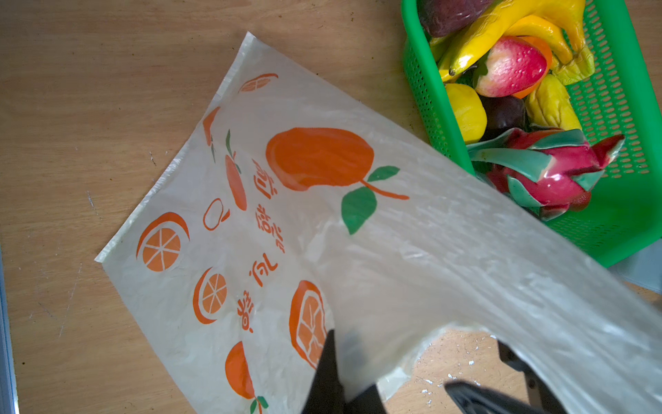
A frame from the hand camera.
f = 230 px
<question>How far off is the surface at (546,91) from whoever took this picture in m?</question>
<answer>The surface at (546,91) is at a depth of 0.313 m.</answer>
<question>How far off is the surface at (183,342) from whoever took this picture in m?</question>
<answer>The surface at (183,342) is at a depth of 0.257 m.</answer>
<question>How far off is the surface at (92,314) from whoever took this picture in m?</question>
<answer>The surface at (92,314) is at a depth of 0.282 m.</answer>
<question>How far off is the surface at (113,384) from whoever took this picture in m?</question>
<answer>The surface at (113,384) is at a depth of 0.283 m.</answer>
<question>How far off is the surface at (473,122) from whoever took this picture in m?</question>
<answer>The surface at (473,122) is at a depth of 0.276 m.</answer>
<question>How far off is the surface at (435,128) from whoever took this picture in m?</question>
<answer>The surface at (435,128) is at a depth of 0.284 m.</answer>
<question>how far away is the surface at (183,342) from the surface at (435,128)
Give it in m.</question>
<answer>The 3D distance between the surface at (435,128) and the surface at (183,342) comes to 0.371 m.</answer>
